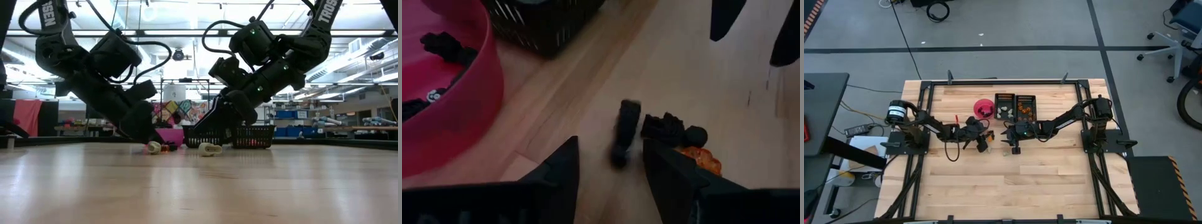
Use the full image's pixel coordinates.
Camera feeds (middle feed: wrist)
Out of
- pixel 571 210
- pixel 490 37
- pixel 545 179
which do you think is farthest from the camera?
pixel 490 37

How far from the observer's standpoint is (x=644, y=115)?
123 mm

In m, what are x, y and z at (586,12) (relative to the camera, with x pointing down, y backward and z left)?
(-0.081, -0.160, 0.013)

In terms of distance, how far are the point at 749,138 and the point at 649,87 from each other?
0.066m

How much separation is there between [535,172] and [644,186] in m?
0.059

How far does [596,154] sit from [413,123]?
80 mm

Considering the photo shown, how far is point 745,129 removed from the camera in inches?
4.68

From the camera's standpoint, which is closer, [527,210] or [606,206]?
[527,210]

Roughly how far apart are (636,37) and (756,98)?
9.5 cm

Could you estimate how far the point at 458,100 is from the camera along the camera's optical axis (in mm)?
90

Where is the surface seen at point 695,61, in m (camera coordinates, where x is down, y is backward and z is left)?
(-0.039, -0.149, -0.070)

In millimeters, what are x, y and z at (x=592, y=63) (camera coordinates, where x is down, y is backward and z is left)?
(-37, -147, 8)

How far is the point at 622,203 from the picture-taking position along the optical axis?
0.097 meters

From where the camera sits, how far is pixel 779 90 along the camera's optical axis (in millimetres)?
135

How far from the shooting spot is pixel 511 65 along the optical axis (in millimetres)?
144

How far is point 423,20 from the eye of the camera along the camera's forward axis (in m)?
0.136

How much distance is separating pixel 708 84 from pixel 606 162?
0.293 feet

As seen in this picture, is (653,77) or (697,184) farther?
(653,77)

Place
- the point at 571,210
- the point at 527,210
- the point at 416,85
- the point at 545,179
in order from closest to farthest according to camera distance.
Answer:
1. the point at 527,210
2. the point at 545,179
3. the point at 571,210
4. the point at 416,85

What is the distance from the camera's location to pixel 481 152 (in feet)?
0.359

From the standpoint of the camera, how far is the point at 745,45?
159mm

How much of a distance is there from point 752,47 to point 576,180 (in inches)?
6.65

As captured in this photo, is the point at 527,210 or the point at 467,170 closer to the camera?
the point at 527,210
